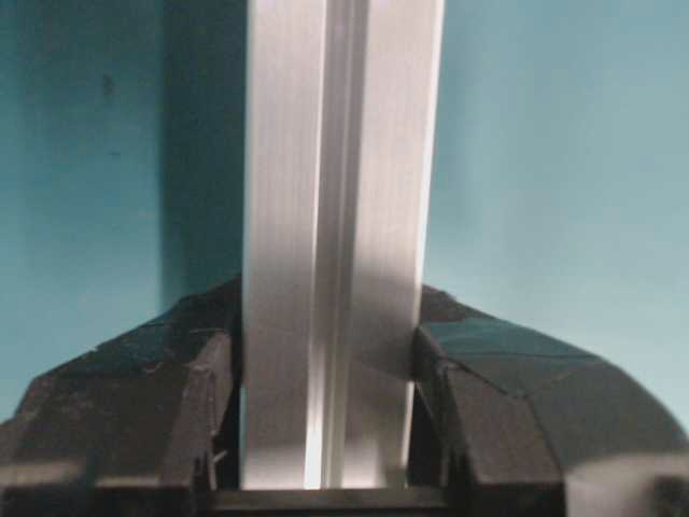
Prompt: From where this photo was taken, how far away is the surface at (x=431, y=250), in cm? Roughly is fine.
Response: 21 cm, roughly.

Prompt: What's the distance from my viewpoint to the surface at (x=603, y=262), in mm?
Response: About 211 mm.

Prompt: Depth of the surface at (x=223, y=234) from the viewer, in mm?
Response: It's roughly 202 mm from the lens.

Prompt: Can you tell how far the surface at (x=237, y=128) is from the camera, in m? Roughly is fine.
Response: I'd estimate 0.20 m.

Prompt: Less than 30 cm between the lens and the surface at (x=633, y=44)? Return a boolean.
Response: True

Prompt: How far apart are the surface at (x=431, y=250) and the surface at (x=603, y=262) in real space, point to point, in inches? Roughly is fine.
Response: I get 2 in.

